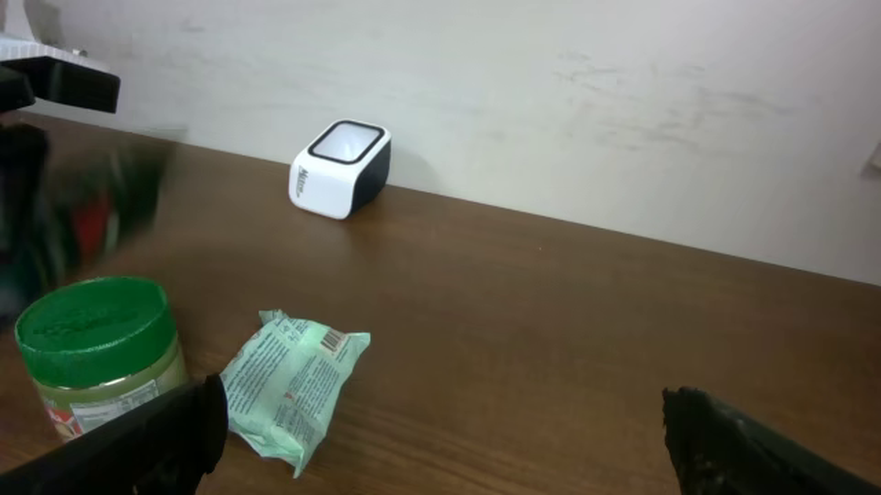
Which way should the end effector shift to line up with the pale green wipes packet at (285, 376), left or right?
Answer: Left
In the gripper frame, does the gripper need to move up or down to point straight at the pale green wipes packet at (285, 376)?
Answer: Down
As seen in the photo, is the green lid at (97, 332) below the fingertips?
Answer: No
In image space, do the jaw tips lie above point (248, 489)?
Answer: Yes
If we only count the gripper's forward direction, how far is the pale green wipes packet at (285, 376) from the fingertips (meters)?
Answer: About 0.14 m
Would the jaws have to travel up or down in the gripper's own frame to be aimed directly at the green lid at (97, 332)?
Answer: Down
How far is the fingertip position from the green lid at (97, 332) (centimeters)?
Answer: About 19 cm
